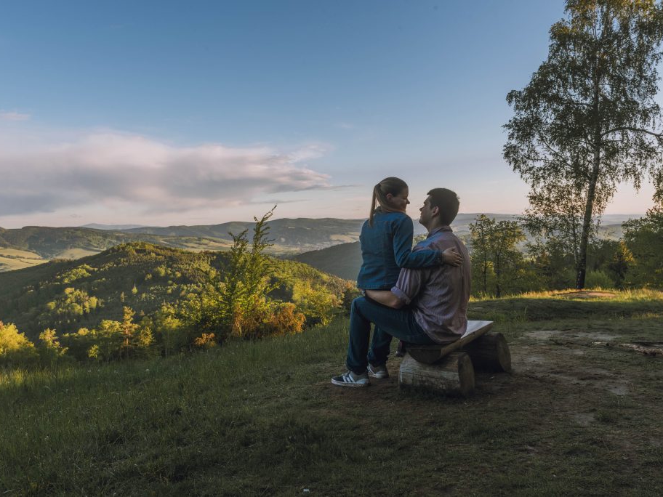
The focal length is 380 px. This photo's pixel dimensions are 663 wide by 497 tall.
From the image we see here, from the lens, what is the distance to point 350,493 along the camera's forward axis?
2.32 m

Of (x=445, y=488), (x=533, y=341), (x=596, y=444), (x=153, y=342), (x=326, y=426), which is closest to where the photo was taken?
(x=445, y=488)

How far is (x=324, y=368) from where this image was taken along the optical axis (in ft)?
17.1

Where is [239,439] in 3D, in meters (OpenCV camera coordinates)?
(-0.77, 1.58, 3.10)

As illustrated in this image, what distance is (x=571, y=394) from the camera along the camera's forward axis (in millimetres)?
3667

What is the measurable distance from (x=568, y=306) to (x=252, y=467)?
957 cm

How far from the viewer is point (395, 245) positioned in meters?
3.66

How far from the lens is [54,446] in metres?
3.34

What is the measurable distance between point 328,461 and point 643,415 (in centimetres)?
257

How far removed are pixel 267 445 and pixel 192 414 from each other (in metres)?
1.19

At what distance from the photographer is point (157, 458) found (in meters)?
2.94

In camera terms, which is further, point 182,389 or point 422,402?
point 182,389

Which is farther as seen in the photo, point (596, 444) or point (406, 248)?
point (406, 248)

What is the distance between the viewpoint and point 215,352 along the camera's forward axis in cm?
790

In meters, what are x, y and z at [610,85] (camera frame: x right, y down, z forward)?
(11.52, -6.75, 16.05)

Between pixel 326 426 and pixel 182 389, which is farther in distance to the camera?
pixel 182 389

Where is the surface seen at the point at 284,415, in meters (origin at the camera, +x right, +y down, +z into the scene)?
(-0.44, 1.57, 3.51)

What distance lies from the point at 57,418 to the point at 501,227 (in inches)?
999

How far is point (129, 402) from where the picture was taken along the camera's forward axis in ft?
14.4

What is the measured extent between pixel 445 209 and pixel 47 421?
16.0 feet

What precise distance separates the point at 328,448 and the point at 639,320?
8.06 metres

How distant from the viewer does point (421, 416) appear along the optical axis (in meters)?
3.31

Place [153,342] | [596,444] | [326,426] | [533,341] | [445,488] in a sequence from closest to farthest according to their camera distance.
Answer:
[445,488]
[596,444]
[326,426]
[533,341]
[153,342]
